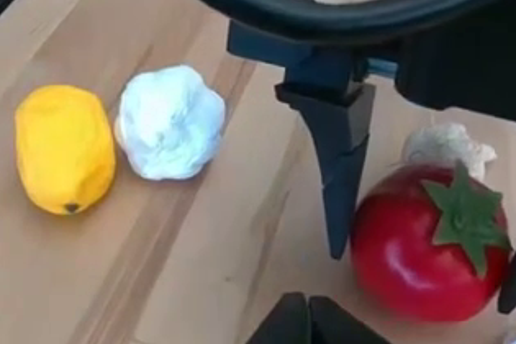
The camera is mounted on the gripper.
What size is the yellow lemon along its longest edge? I'd say 63 millimeters.
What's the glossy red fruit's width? Maybe 62 millimeters.
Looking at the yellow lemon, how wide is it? Looks like 44 millimeters.
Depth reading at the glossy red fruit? Roughly 206 millimeters.
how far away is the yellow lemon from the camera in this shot 250 millimeters.
